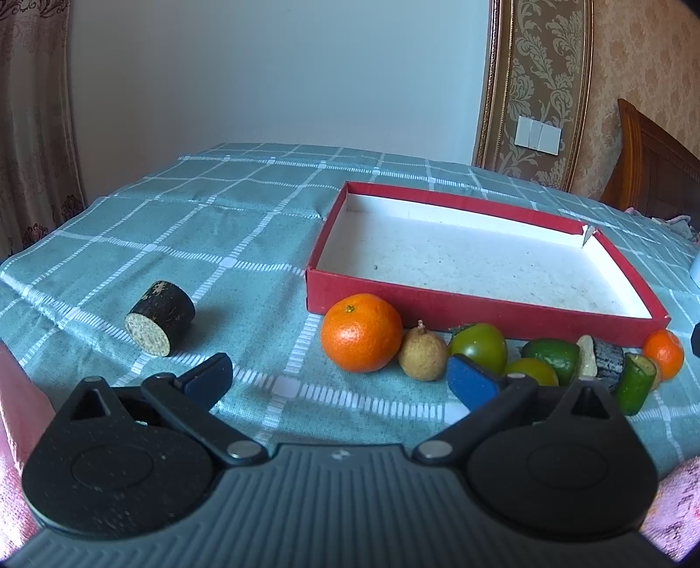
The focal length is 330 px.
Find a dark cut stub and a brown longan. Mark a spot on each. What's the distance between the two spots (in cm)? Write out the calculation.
Dark cut stub: at (605, 361), depth ≈ 13.9 cm
Brown longan: at (422, 355), depth ≈ 15.5 cm
Gap in the image plane ≈ 11.5 cm
Depth gap = 15.5 - 13.9 = 1.6 cm
Straight-line distance = sqrt(gap in the image plane^2 + depth gap^2) = sqrt(11.5^2 + 1.6^2) = 11.6 cm
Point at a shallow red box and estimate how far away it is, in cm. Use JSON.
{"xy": [481, 306], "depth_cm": 17.7}
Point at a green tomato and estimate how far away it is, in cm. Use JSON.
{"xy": [479, 345], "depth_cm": 15.4}
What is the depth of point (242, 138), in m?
0.79
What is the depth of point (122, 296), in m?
0.20
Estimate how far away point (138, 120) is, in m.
0.72
